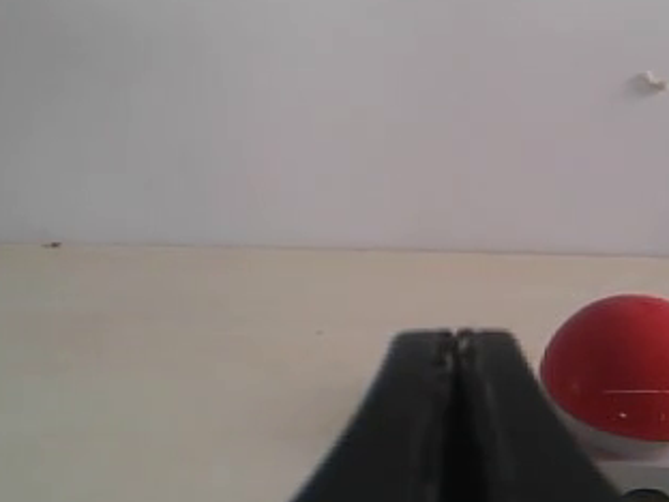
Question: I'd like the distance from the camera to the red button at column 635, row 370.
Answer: 44.8 cm

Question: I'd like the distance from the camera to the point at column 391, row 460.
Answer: 8.9 cm

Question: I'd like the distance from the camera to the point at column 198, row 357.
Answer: 58.7 cm

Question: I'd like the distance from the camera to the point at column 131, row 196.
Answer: 68.2 cm

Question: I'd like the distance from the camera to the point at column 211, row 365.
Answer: 57.8 cm

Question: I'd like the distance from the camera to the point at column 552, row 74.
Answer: 61.1 cm

